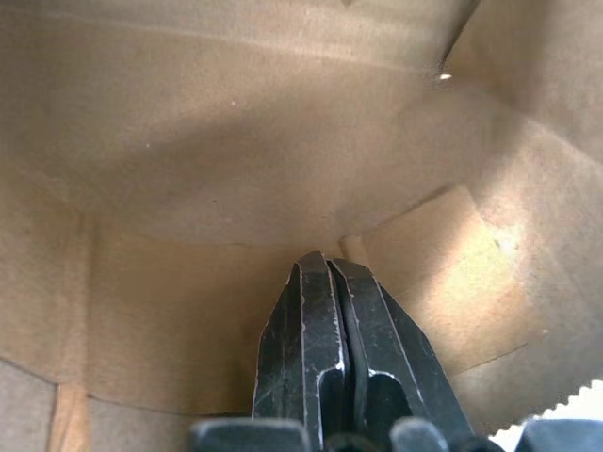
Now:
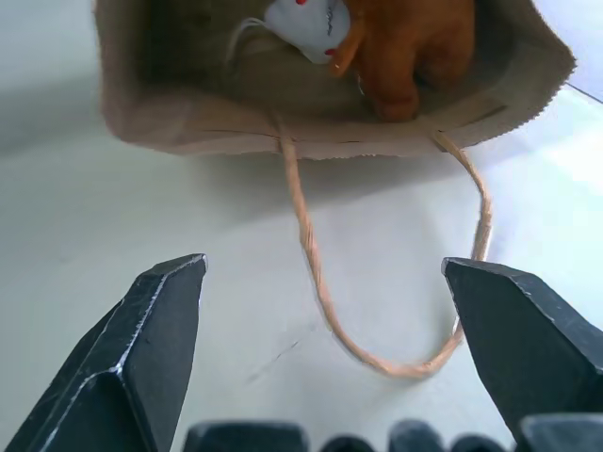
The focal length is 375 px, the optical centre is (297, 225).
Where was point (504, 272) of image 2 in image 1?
on the gripper
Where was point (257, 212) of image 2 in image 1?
out of view
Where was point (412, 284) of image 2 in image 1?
out of view
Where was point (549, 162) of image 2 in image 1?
out of view
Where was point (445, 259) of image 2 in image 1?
out of view
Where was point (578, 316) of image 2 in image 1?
on the gripper
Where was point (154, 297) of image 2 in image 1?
on the gripper
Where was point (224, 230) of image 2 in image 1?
out of view
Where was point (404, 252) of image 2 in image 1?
out of view
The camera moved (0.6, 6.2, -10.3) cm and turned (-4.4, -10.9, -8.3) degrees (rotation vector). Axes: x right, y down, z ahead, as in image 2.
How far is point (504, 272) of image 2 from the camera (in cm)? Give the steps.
In image 1: it moves with the camera, so can't triangulate
Depth by eye ≈ 7.9 cm
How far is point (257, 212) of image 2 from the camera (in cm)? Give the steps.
In image 1: out of view, so can't triangulate
Depth by eye ≈ 16.7 cm
